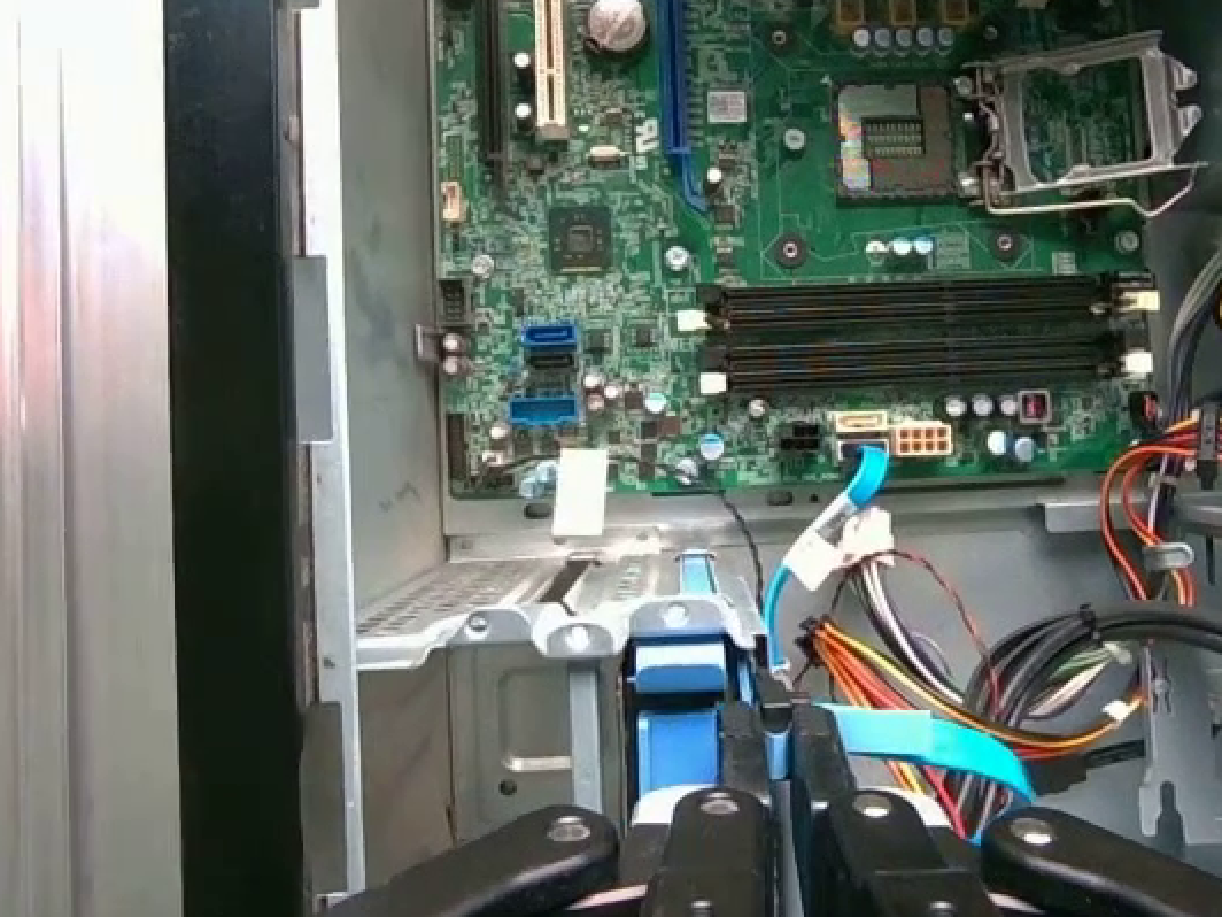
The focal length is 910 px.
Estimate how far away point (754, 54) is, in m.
0.317
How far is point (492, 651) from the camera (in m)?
0.316
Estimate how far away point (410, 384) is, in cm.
28.1
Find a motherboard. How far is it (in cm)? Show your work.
Position in the image: (793, 109)
Opposite edges: (438, 163), (1161, 145)
Apparent size = sqrt((1161 - 438)^2 + (163 - 145)^2) = 723 px
Physical size ≈ 24.2 cm
Distance from the camera = focal length * physical size / apparent size = 910 * 24.2 / 723 = 30.5 cm
